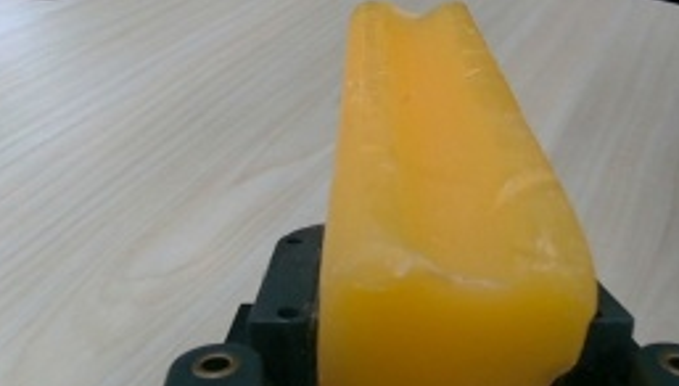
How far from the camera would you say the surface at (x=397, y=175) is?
~75 millimeters
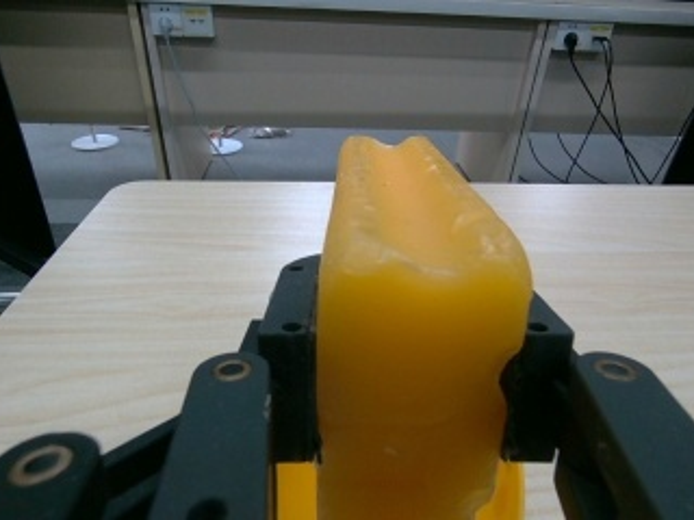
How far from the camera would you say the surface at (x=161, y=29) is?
~1266 millimeters
